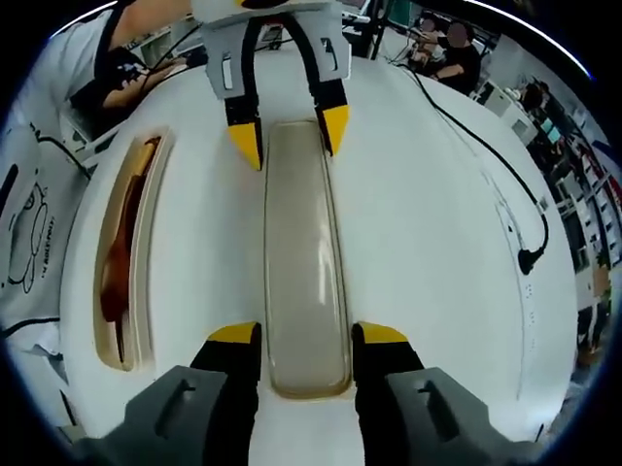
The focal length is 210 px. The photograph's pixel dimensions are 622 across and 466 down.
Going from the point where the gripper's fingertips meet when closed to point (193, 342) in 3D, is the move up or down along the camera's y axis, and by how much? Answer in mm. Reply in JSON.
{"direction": "down", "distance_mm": 19}

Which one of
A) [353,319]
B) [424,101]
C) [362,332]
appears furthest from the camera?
[424,101]

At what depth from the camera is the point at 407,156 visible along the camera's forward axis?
20.3 cm

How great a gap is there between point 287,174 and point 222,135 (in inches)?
3.95

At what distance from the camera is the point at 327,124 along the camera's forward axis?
142mm

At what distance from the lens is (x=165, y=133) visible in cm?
16.8

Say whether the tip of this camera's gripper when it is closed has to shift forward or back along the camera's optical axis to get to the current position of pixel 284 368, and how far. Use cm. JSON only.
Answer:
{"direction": "back", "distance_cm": 2.5}

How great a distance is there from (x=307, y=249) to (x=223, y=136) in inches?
6.14

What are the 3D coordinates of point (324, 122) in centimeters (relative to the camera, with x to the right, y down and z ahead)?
(1.2, -8.6, 14.3)

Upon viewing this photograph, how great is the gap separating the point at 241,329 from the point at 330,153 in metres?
0.151

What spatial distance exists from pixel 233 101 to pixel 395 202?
0.156 meters

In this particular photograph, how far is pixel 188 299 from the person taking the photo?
0.397 feet

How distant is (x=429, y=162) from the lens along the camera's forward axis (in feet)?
0.673

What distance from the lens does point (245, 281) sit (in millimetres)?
132

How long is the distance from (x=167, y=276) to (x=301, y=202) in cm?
11.7

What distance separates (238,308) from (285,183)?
0.321 ft

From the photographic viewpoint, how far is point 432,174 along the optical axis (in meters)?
0.197

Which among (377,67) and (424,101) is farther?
(377,67)

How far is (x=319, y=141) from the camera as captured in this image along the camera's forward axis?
17.5cm

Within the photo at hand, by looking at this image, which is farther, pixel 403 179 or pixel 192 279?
pixel 403 179

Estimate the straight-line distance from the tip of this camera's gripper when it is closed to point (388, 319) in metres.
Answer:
0.046

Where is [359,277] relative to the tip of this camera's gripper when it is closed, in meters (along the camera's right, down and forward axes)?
(0.025, -0.024, 0.013)

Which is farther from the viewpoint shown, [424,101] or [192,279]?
[424,101]

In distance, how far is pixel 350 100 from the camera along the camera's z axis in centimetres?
24.4

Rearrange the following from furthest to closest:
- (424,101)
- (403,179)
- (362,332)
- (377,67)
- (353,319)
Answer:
(377,67), (424,101), (403,179), (353,319), (362,332)

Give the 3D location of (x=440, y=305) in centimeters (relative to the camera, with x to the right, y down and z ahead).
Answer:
(10.9, 6.0, 13.5)

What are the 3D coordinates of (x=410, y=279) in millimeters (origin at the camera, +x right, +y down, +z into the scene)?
(80, 36, 143)
